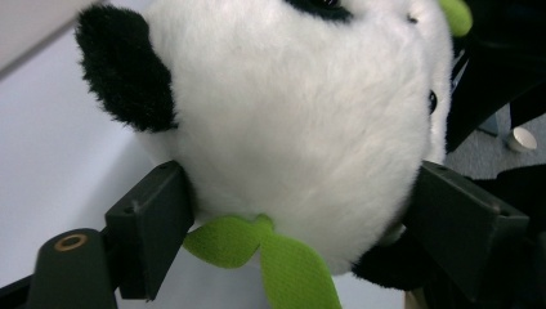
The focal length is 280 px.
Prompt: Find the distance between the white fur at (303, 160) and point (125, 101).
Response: around 0.048 m

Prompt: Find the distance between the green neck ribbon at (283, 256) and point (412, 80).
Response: around 0.061 m

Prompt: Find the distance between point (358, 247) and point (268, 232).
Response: around 0.028 m

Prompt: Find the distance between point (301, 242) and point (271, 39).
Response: around 0.058 m

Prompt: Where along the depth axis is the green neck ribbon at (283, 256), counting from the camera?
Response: around 0.079 m

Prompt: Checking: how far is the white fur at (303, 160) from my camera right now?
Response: around 0.075 m

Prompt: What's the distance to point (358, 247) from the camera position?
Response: around 0.084 m

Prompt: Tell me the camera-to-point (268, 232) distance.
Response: around 0.082 m

